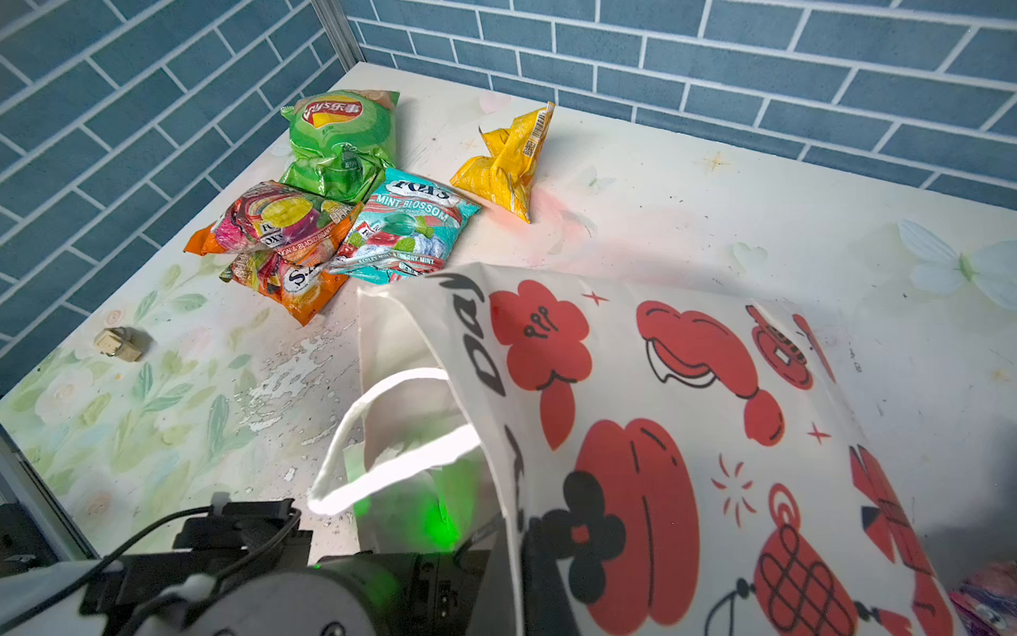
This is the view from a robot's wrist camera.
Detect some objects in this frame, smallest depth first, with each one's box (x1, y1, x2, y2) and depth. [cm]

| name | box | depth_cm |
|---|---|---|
| orange candy bag | [185, 181, 362, 267] | 38.3 |
| orange candy bag | [220, 250, 349, 325] | 39.4 |
| teal candy bag | [326, 168, 479, 284] | 39.5 |
| yellow snack bag | [450, 102, 555, 223] | 40.9 |
| small beige plastic part | [94, 329, 142, 362] | 41.2 |
| green chip bag | [280, 90, 399, 202] | 44.5 |

